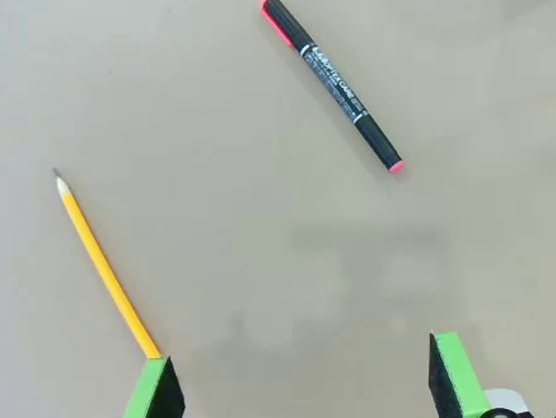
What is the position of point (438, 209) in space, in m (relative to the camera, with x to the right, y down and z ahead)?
(0.087, 0.000, 0.240)

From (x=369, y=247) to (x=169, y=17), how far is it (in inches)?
7.90

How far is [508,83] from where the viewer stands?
0.790ft

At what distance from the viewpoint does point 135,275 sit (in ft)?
0.886

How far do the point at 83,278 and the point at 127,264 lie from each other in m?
0.035

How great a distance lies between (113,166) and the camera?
0.929 feet

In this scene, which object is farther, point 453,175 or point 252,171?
point 252,171

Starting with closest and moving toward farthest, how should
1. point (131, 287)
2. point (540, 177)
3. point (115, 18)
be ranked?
point (540, 177) < point (131, 287) < point (115, 18)

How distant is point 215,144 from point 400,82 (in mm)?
114

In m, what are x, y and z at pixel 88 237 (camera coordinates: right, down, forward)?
(-0.119, 0.017, 0.274)

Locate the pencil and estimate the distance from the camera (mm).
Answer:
(102, 268), 269 mm

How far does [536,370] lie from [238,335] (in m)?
0.170

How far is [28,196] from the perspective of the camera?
29.5cm

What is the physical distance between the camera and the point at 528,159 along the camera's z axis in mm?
233

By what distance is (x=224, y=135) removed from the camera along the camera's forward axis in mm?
270

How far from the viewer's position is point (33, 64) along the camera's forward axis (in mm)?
312

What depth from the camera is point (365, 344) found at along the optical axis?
0.238 meters

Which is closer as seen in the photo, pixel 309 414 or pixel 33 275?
pixel 309 414
